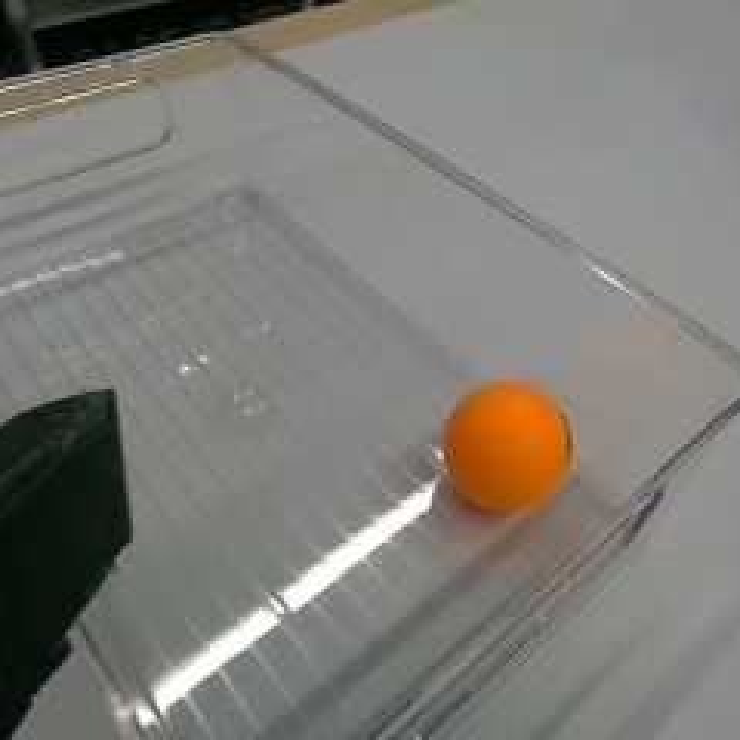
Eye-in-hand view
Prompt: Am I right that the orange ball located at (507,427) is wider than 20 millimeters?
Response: Yes

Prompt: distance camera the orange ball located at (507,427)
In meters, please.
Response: 0.20 meters

